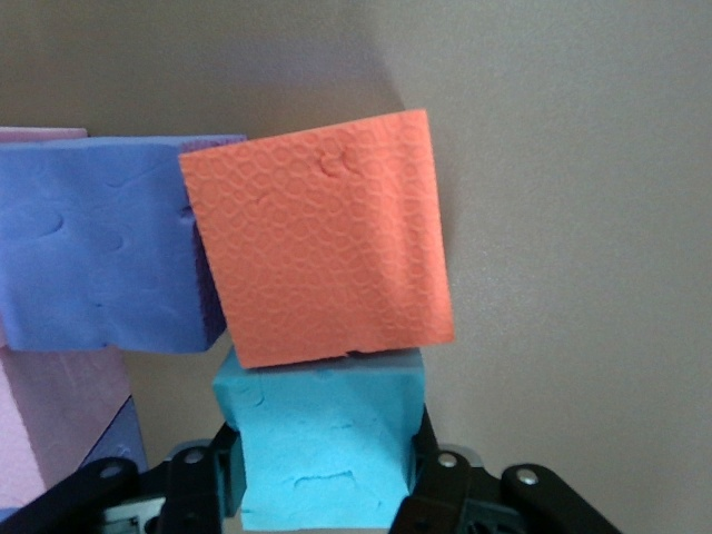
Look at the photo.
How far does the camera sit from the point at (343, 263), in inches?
4.2
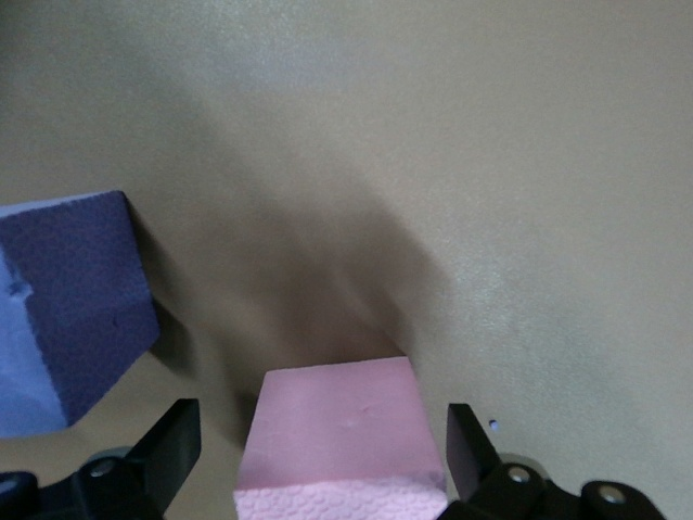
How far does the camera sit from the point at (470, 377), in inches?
6.9
